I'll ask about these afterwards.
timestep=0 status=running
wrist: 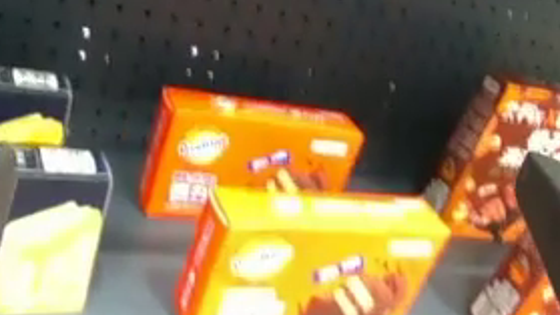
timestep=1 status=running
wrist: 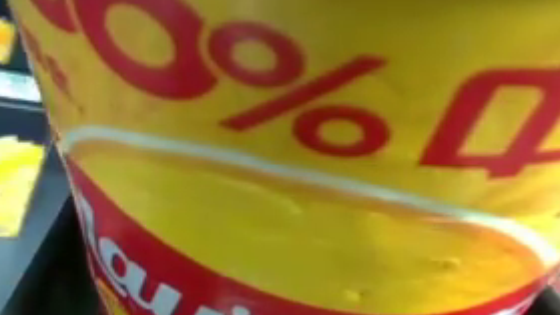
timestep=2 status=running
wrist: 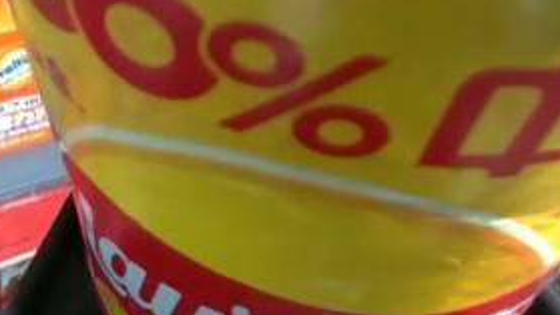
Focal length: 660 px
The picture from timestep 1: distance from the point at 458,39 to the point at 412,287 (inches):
1.1
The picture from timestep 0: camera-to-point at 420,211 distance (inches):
18.7
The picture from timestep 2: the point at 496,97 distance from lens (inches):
1.8
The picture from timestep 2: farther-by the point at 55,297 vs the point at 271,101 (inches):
1.7
